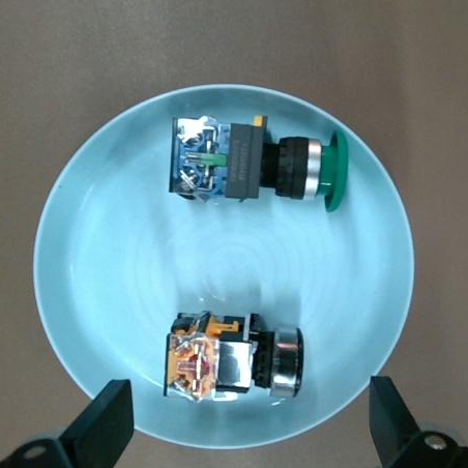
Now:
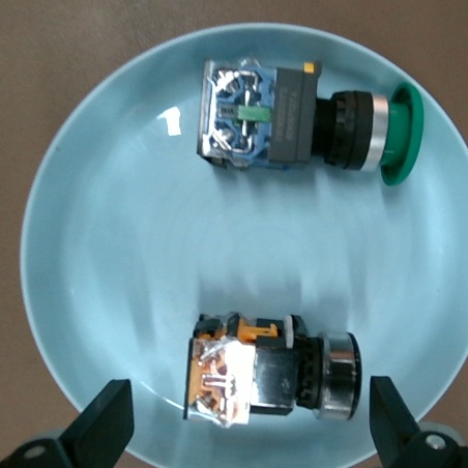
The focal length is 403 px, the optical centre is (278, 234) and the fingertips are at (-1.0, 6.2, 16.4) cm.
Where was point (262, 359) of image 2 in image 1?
[223, 350]
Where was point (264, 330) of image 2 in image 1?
[228, 326]
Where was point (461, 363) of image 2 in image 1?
[390, 352]
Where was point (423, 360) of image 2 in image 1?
[362, 349]
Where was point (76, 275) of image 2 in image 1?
[78, 282]
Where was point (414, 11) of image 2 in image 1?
[351, 65]
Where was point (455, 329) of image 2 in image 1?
[387, 325]
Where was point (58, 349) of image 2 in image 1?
[65, 341]
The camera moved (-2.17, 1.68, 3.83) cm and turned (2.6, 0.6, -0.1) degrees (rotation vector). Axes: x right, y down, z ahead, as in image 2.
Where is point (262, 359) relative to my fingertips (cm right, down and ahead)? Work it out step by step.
Same point in image 1: (223, 350)
Lens distortion: small
Without the rotation = (223, 350) rotated by (-2.6, -0.6, 0.1) degrees = (218, 370)
Shift in x = 218 - 262 = -44 px
Pixels from centre = 218 - 278 = -60 px
Depth = (focal length * move right - pixels from centre * move ahead) / shift = (403 * (-2.17) - (-60) * 3.83) / (-44) = (-874.51 - (-229.8)) / (-44) = -644.71 / (-44) = 14.7 cm
Right of the camera = (x - centre x) * depth / focal length = (262 - 278) * 14.7 / 403 = -0.6 cm
Down from the camera = (y - centre y) * depth / focal length = (359 - 234) * 14.7 / 403 = 4.6 cm
Offset = (right, down, depth) - fingertips = (-0.6, 4.6, 14.7) - (-1.0, 6.2, 16.4) = (0.4, -1.6, -1.7) cm
If I closed now, would that point be between the fingertips? maybe
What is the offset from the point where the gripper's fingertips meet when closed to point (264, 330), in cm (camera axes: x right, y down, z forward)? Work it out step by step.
Same point in image 1: (228, 326)
Lens distortion: small
Without the rotation = (228, 326) rotated by (-2.6, -0.6, 0.1) degrees = (223, 346)
Shift in x = 223 - 264 = -41 px
Pixels from centre = 223 - 278 = -55 px
Depth = (focal length * move right - pixels from centre * move ahead) / shift = (403 * (-2.17) - (-55) * 3.83) / (-41) = (-874.51 - (-210.65)) / (-41) = -663.86 / (-41) = 16.2 cm
Right of the camera = (x - centre x) * depth / focal length = (264 - 278) * 16.2 / 403 = -0.6 cm
Down from the camera = (y - centre y) * depth / focal length = (330 - 234) * 16.2 / 403 = 3.9 cm
Offset = (right, down, depth) - fingertips = (-0.6, 3.9, 16.2) - (-1.0, 6.2, 16.4) = (0.4, -2.3, -0.2) cm
If I closed now, would that point be between the fingertips? no
